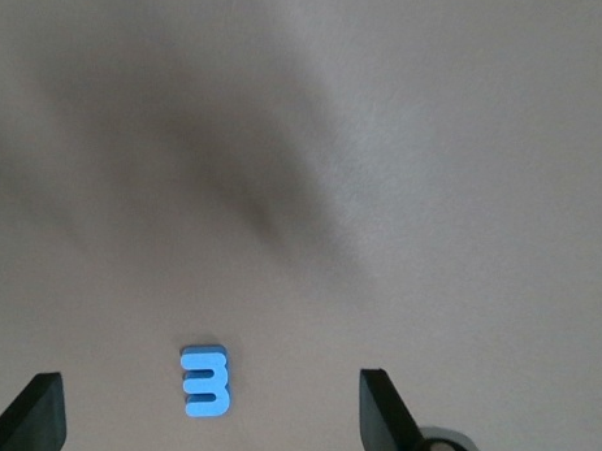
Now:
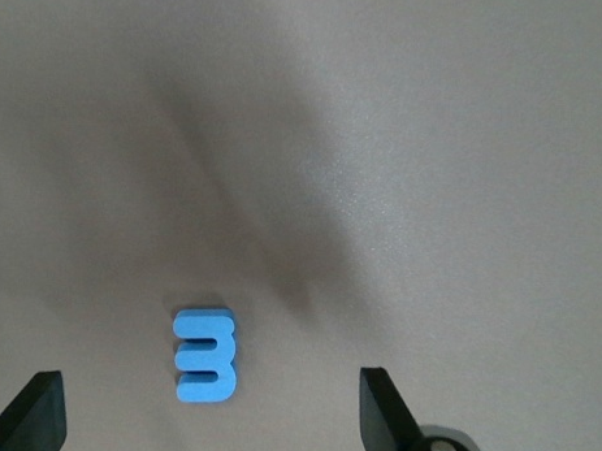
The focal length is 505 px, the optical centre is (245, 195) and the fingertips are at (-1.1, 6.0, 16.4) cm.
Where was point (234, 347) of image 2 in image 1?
[227, 375]
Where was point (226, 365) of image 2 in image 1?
[222, 389]
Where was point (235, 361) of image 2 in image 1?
[228, 385]
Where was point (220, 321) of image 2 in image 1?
[215, 356]
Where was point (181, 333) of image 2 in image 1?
[186, 366]
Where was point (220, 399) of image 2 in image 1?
[218, 414]
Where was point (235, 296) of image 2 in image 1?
[227, 336]
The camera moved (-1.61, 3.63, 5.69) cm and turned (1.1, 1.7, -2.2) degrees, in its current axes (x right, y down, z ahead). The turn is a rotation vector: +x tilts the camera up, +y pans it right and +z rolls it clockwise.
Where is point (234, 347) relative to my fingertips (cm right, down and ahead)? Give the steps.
Same point in image 1: (227, 375)
Lens distortion: small
Without the rotation = (227, 375) rotated by (-1.1, -1.7, 2.2) degrees = (205, 385)
Disparity in y = 385 − 347 = 38 px
Pixels from centre = 385 − 195 = 190 px
Depth = (focal length × move down − pixels from centre × move ahead) ÷ disparity = (505 × 3.63 − 190 × 5.69) ÷ 38 = (1833.15 − 1081.1) ÷ 38 = 752.05 ÷ 38 = 19.8 cm
Right of the camera = (x − centre x) × depth ÷ focal length = (234 − 245) × 19.8 ÷ 505 = -0.4 cm
Down from the camera = (y − centre y) × depth ÷ focal length = (347 − 195) × 19.8 ÷ 505 = 6.0 cm
Offset = (right, down, depth) − fingertips = (-0.4, 6.0, 19.8) − (-1.1, 6.0, 16.4) = (0.7, 0.0, 3.4) cm
Between the fingers? no
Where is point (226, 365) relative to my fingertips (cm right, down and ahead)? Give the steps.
Same point in image 1: (222, 389)
Lens distortion: small
Without the rotation = (222, 389) rotated by (-1.1, -1.7, 2.2) degrees = (199, 399)
Disparity in y = 399 − 365 = 34 px
Pixels from centre = 399 − 195 = 204 px
Depth = (focal length × move down − pixels from centre × move ahead) ÷ disparity = (505 × 3.63 − 204 × 5.69) ÷ 34 = (1833.15 − 1160.76) ÷ 34 = 672.39 ÷ 34 = 19.8 cm
Right of the camera = (x − centre x) × depth ÷ focal length = (226 − 245) × 19.8 ÷ 505 = -0.7 cm
Down from the camera = (y − centre y) × depth ÷ focal length = (365 − 195) × 19.8 ÷ 505 = 6.7 cm
Offset = (right, down, depth) − fingertips = (-0.7, 6.7, 19.8) − (-1.1, 6.0, 16.4) = (0.4, 0.7, 3.4) cm
Between the fingers? no
